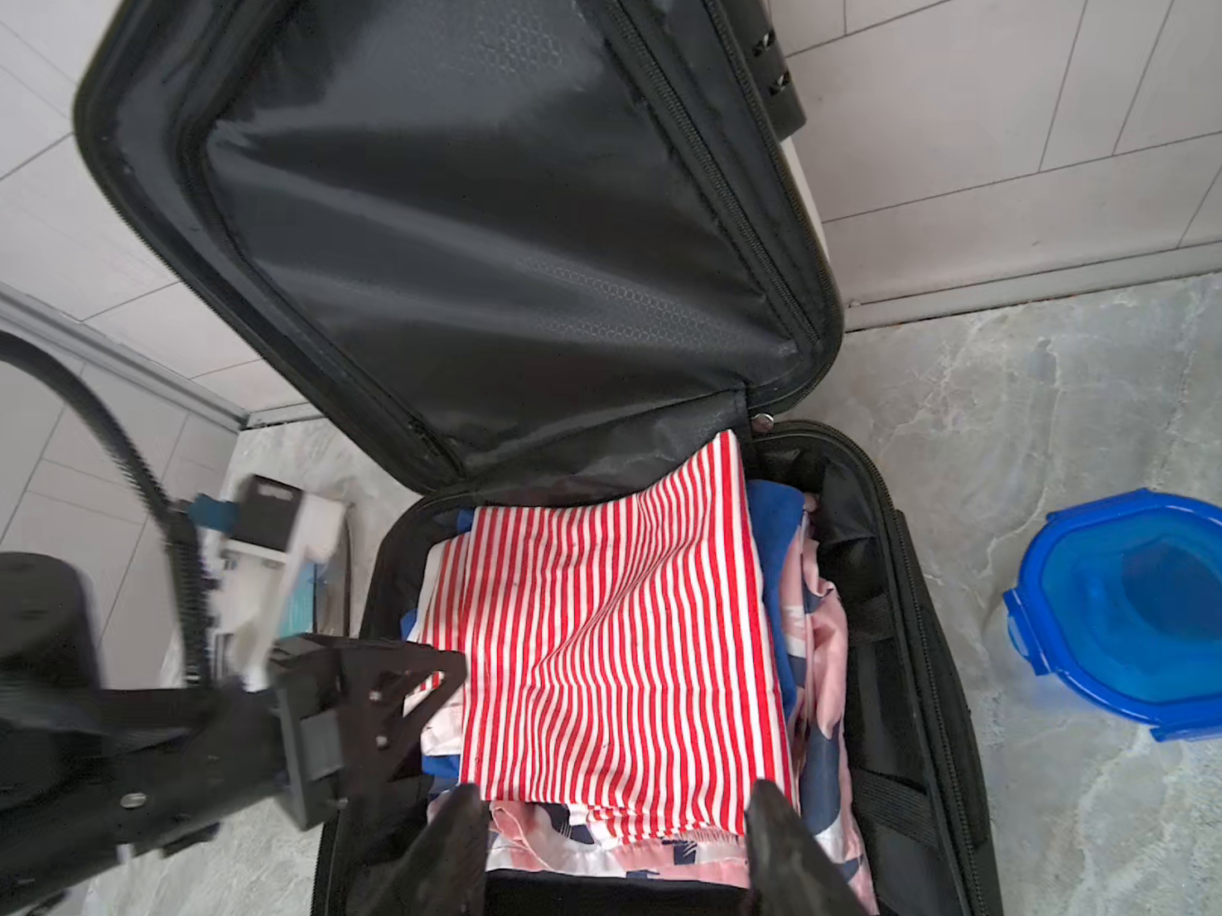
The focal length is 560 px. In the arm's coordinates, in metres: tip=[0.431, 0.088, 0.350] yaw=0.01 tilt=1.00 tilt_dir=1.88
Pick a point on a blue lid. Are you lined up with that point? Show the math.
Blue lid: pixel (1166, 615)
Going straight down, the gripper lands at: (810, 793)
Offset right in the picture ≈ 0.159 m
Offset up in the picture ≈ 0.057 m
Picture right, in the arm's axes = (cos(yaw), sin(yaw)) = (cos(0.01), sin(0.01)) = (1.000, 0.010)
Picture up, in the arm's axes = (-sin(yaw), cos(yaw)) = (-0.010, 1.000)
Move = offset right × picture right + offset up × picture up = 0.159 × (1.000, 0.010) + 0.057 × (-0.010, 1.000) = (0.158, 0.059) m
Goal = tip + move = (0.431, 0.088) + (0.158, 0.059) = (0.589, 0.147) m
Distance to move = √(0.158² + 0.059²) = 0.169 m
Lined up (within 0.02 m)? 0.169 ≥ 0.02, so no
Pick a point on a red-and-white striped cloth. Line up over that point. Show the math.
Red-and-white striped cloth: pixel (611, 632)
Going straight down, the gripper lands at: (810, 793)
Offset right in the picture ≈ -0.094 m
Offset up in the picture ≈ 0.087 m
Picture right, in the arm's axes = (cos(yaw), sin(yaw)) = (cos(0.01), sin(0.01)) = (1.000, 0.010)
Picture up, in the arm's axes = (-sin(yaw), cos(yaw)) = (-0.010, 1.000)
Move = offset right × picture right + offset up × picture up = -0.094 × (1.000, 0.010) + 0.087 × (-0.010, 1.000) = (-0.095, 0.086) m
Goal = tip + move = (0.431, 0.088) + (-0.095, 0.086) = (0.336, 0.174) m
Distance to move = √((-0.095)² + 0.086²) = 0.128 m
Lined up before the move (within 0.02 m)? 0.128 ≥ 0.02, so no
